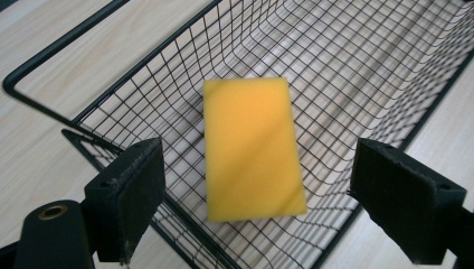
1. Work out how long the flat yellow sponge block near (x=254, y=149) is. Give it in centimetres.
10.2 cm.
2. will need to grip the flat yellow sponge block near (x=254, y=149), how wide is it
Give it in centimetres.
6.5 cm.
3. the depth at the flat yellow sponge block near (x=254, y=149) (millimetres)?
171 mm.
